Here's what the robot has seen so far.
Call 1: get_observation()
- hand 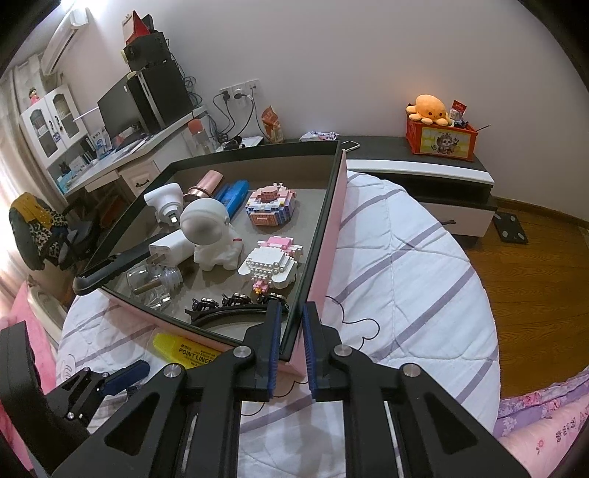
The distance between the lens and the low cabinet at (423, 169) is 76.6 cm.
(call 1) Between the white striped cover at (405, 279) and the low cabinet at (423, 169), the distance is 83.0 cm.
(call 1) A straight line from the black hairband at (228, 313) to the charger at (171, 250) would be 8.6 cm long.
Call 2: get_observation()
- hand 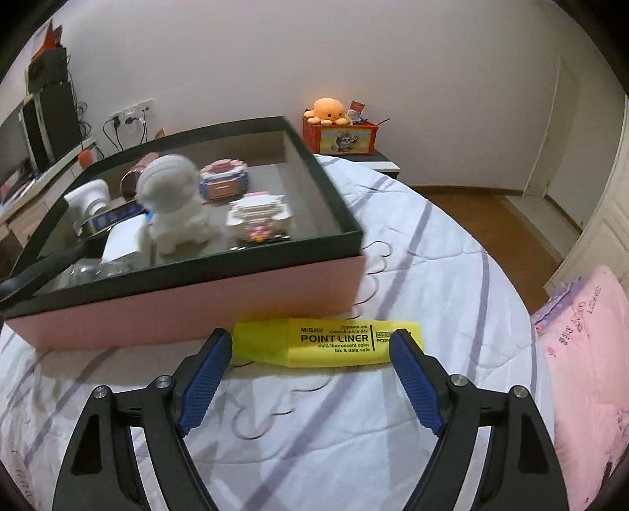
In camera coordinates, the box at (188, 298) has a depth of 10.2 cm.
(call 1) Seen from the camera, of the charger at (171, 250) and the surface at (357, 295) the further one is the charger at (171, 250).
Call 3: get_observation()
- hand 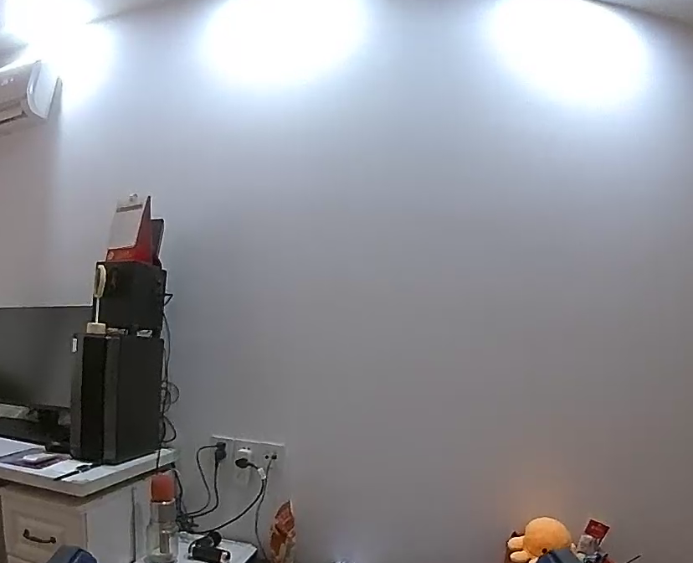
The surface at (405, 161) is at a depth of 166.9 cm.
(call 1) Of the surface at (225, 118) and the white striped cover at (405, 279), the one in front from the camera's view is the white striped cover at (405, 279).
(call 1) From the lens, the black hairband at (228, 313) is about 17.9 cm away.
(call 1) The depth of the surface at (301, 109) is 102.3 cm.
